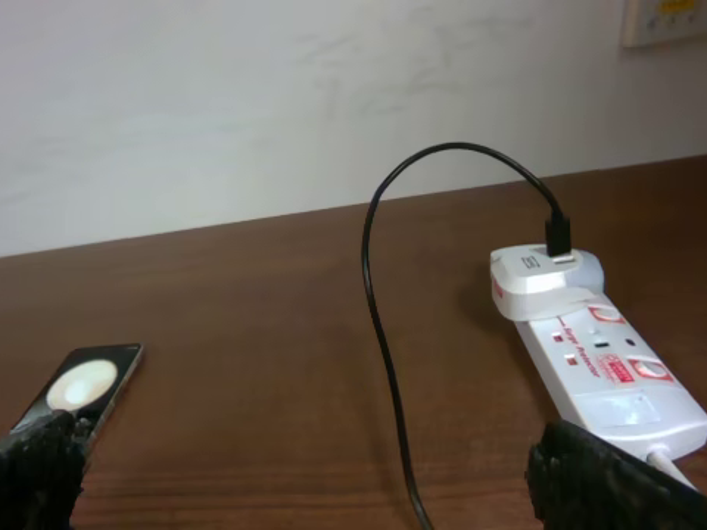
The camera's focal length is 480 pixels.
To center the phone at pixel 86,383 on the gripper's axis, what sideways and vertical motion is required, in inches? 7.3 in left, then 7.0 in down
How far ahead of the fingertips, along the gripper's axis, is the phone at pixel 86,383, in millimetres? 237 mm
